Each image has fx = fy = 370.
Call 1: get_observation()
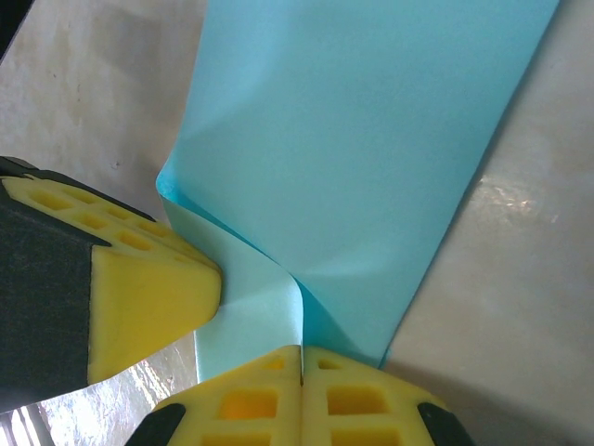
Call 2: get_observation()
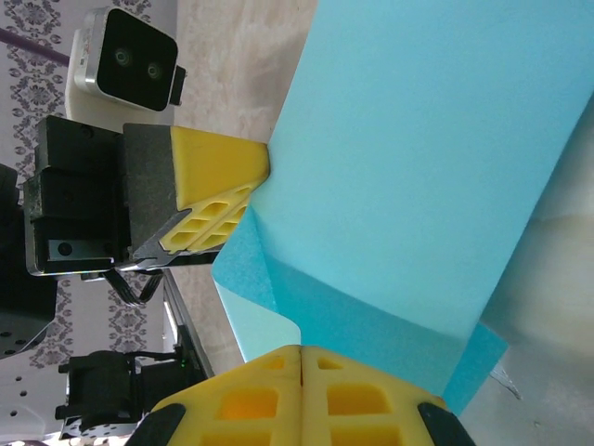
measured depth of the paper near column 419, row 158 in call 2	104 mm.
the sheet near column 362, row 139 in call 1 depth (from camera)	85 mm.
